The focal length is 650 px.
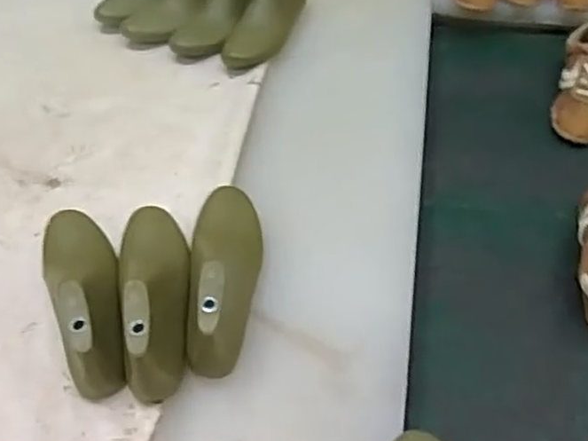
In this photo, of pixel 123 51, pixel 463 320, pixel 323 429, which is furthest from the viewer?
pixel 123 51

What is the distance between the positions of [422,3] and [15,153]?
679 millimetres

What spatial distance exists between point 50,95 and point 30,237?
10.77 inches

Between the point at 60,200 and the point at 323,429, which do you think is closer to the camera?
the point at 323,429

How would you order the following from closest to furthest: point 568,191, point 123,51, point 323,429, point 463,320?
point 323,429 < point 463,320 < point 568,191 < point 123,51

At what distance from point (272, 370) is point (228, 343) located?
52 mm

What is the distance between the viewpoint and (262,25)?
38.26 inches

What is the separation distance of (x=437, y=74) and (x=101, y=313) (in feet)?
2.08

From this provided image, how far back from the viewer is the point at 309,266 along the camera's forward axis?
0.70m

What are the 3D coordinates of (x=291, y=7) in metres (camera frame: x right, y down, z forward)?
(-0.006, -0.336, 1.031)

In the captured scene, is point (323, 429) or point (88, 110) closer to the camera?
point (323, 429)

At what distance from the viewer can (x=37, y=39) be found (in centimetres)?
102.9

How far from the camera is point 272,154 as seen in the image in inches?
31.72

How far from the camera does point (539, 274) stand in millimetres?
763

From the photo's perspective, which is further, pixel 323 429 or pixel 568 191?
pixel 568 191

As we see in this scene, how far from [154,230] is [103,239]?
0.193ft

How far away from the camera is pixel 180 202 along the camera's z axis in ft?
2.56

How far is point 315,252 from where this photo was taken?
2.328 feet

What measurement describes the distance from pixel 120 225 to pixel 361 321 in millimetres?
298

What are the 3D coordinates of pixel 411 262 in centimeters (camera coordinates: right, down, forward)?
(12.8, 4.6, 71.8)

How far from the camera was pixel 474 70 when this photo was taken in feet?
3.33

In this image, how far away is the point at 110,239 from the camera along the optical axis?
721mm

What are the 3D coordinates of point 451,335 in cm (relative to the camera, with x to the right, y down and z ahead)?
(17.0, 12.5, 71.5)
